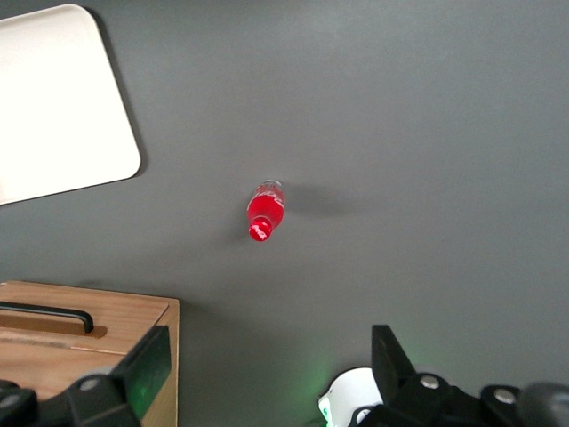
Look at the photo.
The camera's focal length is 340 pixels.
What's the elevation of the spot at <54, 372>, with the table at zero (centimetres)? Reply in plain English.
It's 19.7 cm up.

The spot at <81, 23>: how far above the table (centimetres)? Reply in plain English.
It's 0.0 cm up.

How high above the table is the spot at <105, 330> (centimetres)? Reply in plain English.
Its height is 11.1 cm.

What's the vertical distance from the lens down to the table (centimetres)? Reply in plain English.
The camera is at 57.1 cm.

